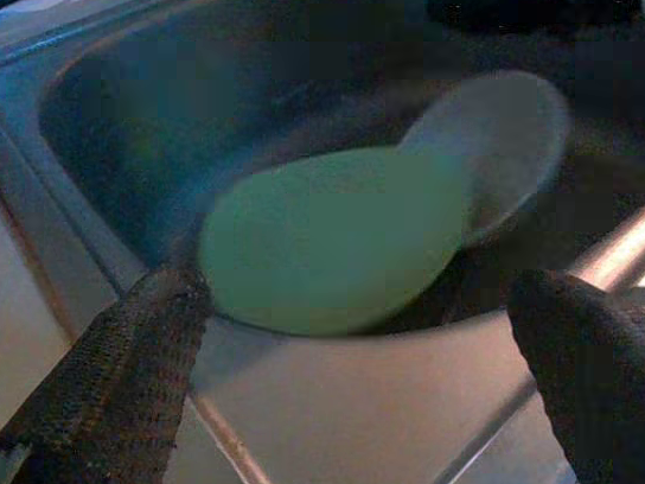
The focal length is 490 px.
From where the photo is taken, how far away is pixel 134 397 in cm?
6.7

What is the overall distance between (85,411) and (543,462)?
0.350 ft

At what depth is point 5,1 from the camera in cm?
37.2

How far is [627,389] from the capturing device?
6.8 cm

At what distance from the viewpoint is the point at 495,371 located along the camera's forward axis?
0.438ft

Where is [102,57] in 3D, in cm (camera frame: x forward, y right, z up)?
(34.3, -15.9, 13.4)

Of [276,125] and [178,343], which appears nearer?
[178,343]

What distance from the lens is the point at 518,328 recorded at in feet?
0.324

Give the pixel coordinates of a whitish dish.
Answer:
[500, 144]

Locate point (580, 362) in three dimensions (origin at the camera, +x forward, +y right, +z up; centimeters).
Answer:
(7.9, 4.2, -2.0)

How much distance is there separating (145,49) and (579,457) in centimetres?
38.3

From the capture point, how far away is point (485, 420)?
0.125 m

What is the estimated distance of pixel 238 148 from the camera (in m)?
0.455

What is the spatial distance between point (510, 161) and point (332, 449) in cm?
25.5

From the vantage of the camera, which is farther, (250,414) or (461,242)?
(461,242)

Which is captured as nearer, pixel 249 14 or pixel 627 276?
pixel 627 276

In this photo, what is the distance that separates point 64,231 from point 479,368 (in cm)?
17.8

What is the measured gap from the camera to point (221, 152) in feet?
1.457
